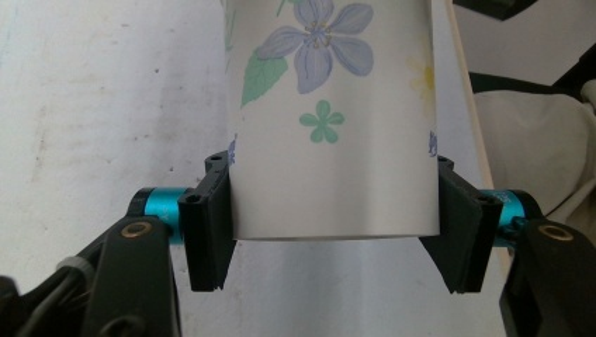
**Could you tell me how far apart the surface at (58, 129) and the surface at (575, 188) really are (centimetres)? Leave out the unit.**
44.6

**Which of the surface at (24, 84) and the surface at (345, 42) is the camera farther from?**
surface at (24, 84)

**Compute the norm of the vector from the surface at (24, 84) to the surface at (345, 42). Report lengths in centimetres. Leave out the unit.**
22.8

**Can you tell if the surface at (58, 129) is more than 31 cm away from the camera? Return a boolean.**
False

**The surface at (153, 40) is how far from the surface at (180, 275) (centimetres)? Leave out the unit.**
15.5

